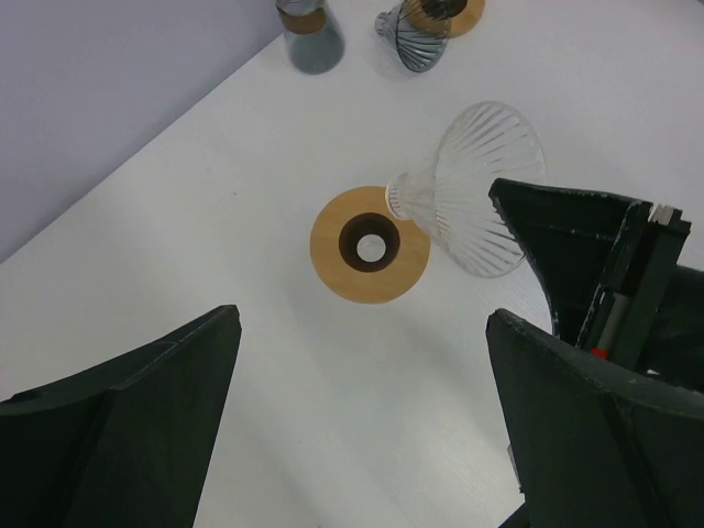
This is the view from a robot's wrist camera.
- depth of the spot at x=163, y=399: 95 mm
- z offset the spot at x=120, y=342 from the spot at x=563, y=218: 341 mm
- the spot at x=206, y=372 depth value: 120 mm
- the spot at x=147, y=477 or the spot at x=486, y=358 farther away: The spot at x=486, y=358
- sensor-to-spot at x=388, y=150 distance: 603 mm
